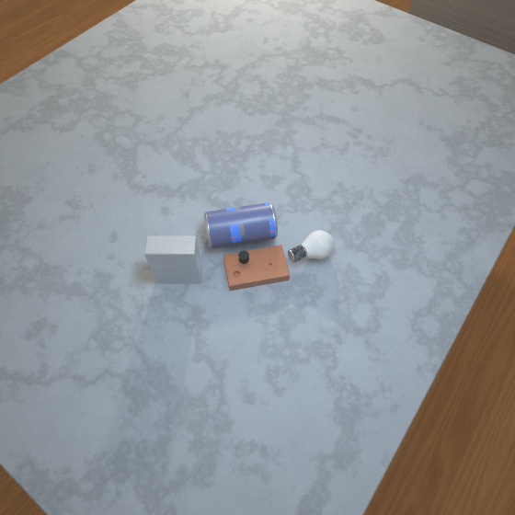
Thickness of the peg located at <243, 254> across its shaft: 1.8 cm
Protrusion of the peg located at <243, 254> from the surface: 1.5 cm
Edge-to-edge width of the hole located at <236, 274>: 1.3 cm
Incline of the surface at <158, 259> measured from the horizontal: 90°
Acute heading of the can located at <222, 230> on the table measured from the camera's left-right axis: 11°
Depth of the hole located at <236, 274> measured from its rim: 0.6 cm
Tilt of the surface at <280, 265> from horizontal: 0°
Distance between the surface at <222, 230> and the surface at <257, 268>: 8.9 cm
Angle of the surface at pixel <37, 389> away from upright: 90°
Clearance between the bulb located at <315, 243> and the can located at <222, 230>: 3.3 cm
